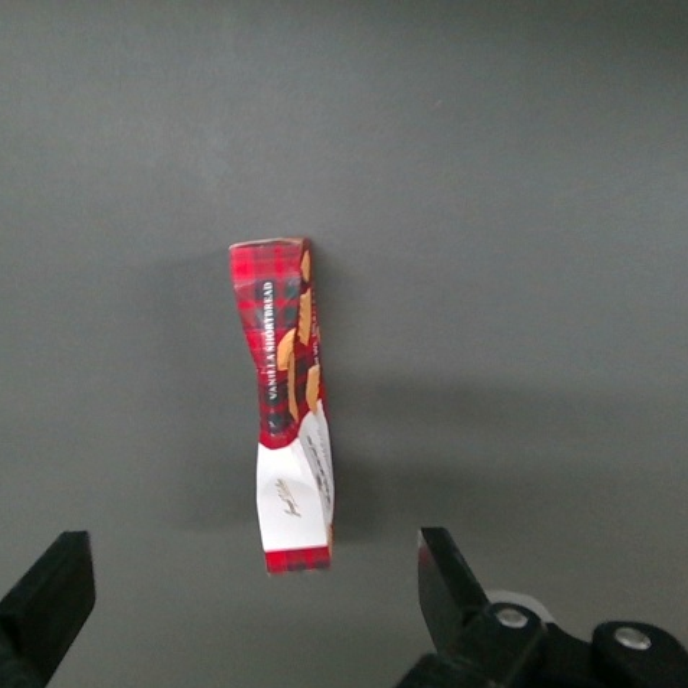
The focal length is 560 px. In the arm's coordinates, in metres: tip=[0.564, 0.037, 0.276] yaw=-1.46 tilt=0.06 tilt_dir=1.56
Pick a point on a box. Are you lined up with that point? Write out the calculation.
Box: pixel (289, 404)
Going straight down, the gripper lands at: (288, 393)
Offset right in the image: about 0.000 m
Offset up in the image: about -0.008 m
Image right, in the arm's axes = (cos(yaw), sin(yaw)) = (cos(-1.46), sin(-1.46)) = (0.111, -0.994)
Image up, in the arm's axes = (-sin(yaw), cos(yaw)) = (0.994, 0.111)
Move = offset right * image right + offset up * image up = 0.000 * (0.111, -0.994) + (-0.008) * (0.994, 0.111) = (-0.008, -0.001) m
Target = tip + move = (0.564, 0.037) + (-0.008, -0.001) = (0.556, 0.036) m
Length of the move = sqrt((-0.008)^2 + (-0.001)^2) = 0.008 m
Lined up (within 0.02 m)? 0.008 < 0.02, so yes
